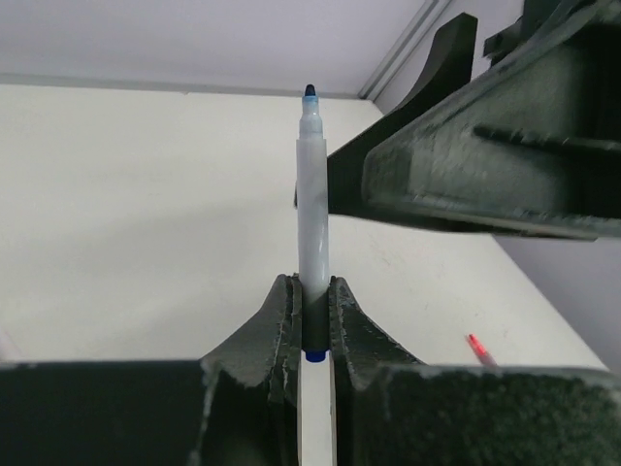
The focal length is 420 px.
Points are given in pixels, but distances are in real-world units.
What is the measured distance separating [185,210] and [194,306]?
3.89 inches

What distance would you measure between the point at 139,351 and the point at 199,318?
2.00 inches

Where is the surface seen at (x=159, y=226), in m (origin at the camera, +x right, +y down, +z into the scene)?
(-0.125, -0.005, 0.354)

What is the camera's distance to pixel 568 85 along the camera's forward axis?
12.2 centimetres

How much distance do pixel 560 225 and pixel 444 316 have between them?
39.2cm

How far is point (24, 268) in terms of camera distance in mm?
276

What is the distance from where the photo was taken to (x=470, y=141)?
0.113m

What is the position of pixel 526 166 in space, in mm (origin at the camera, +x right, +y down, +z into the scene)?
(62, -19, 118)

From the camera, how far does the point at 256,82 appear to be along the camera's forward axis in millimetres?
577

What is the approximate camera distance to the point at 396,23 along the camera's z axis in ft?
2.164

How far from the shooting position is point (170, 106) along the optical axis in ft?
1.530

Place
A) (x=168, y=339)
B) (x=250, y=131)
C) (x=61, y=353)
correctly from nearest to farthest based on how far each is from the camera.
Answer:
(x=61, y=353) → (x=168, y=339) → (x=250, y=131)

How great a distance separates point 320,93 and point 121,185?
1.398 ft

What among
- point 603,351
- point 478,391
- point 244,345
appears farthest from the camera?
point 603,351

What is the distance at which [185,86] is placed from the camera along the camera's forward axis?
505mm

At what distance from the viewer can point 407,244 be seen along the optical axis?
1.764 ft

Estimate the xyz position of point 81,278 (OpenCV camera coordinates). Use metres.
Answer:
(-0.157, 0.031, 0.292)

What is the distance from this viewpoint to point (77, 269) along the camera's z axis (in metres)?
0.294

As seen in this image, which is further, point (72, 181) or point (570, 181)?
point (72, 181)

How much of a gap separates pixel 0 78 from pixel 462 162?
16.46 inches

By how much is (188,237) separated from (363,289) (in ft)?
0.601

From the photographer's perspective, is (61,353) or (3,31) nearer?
(61,353)

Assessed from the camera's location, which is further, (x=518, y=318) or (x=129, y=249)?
(x=518, y=318)
